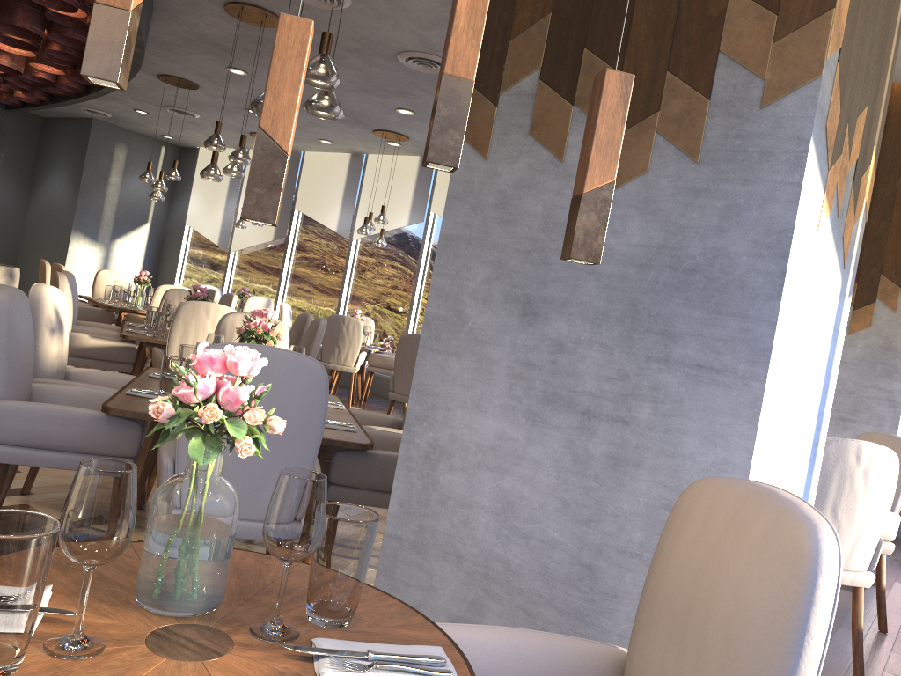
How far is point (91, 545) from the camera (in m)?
0.982
